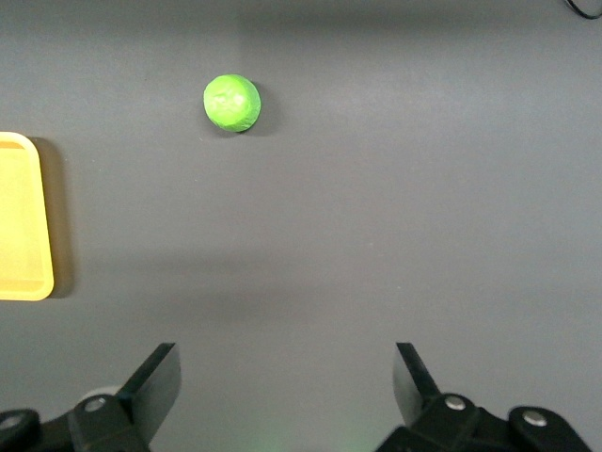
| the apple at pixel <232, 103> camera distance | 18.5 in |
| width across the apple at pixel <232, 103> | 3.1 in |
